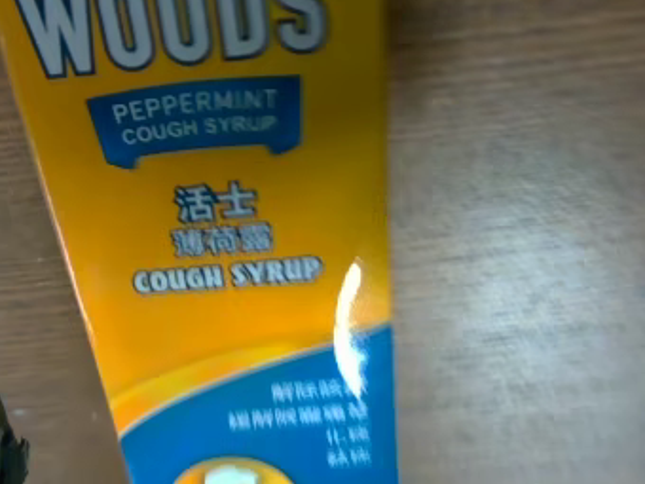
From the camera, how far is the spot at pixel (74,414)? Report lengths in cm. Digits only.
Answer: 17.2
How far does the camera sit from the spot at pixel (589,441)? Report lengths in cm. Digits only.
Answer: 18.8
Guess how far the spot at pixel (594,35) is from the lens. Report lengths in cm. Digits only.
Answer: 13.1
